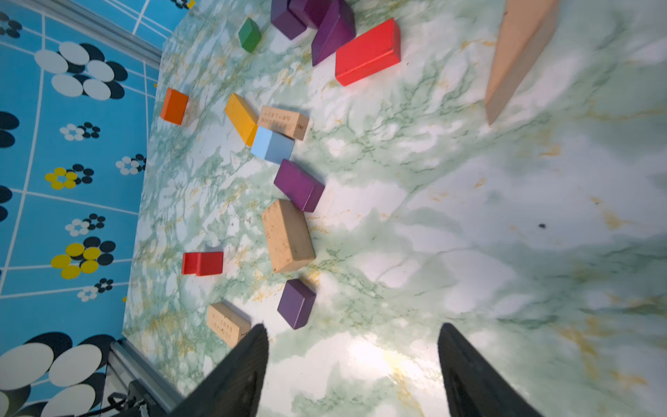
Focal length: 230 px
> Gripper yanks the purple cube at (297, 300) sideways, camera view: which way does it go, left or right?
right
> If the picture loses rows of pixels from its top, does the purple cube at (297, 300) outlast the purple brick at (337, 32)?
yes
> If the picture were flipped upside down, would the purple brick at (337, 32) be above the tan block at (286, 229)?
no
